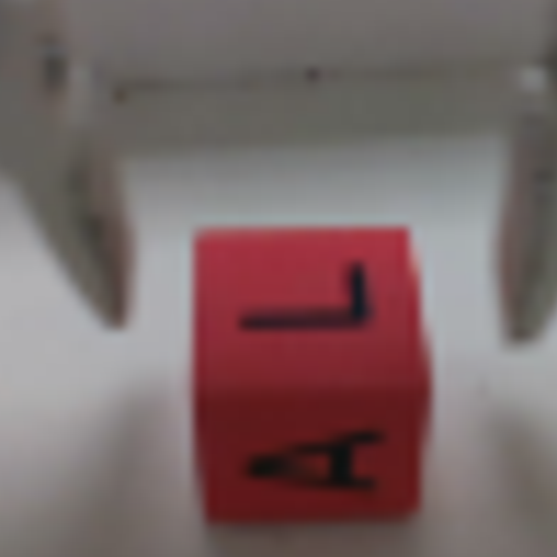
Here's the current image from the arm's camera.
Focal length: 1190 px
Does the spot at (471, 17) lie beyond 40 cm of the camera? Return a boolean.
false
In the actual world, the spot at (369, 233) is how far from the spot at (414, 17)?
8.6 cm or so.
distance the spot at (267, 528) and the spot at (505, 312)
About 5.3 cm, straight-line.
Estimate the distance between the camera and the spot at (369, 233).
It's about 18.8 cm away.
